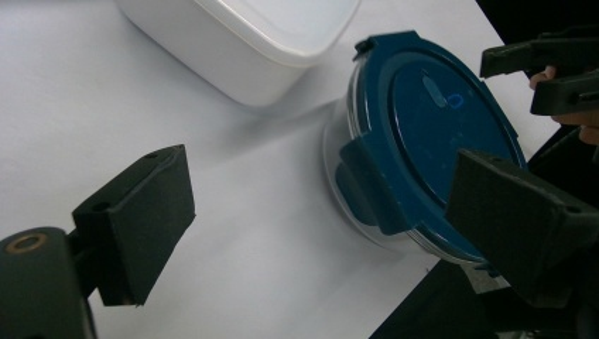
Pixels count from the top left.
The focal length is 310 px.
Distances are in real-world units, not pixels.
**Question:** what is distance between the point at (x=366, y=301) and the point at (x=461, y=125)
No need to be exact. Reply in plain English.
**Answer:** approx 13 cm

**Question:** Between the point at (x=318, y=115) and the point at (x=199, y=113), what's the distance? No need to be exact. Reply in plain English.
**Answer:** Around 9 cm.

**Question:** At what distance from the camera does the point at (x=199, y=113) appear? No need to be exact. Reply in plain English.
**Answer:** Around 18 cm.

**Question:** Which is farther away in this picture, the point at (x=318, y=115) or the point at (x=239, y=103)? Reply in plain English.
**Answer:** The point at (x=318, y=115) is the more distant one.

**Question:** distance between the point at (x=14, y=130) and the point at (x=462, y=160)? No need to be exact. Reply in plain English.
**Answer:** About 18 cm.

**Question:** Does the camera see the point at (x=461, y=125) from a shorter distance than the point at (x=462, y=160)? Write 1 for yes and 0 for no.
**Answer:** 0

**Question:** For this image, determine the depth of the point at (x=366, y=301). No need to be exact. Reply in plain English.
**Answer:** 19 cm.

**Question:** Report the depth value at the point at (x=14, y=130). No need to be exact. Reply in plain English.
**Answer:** Estimated at 14 cm.

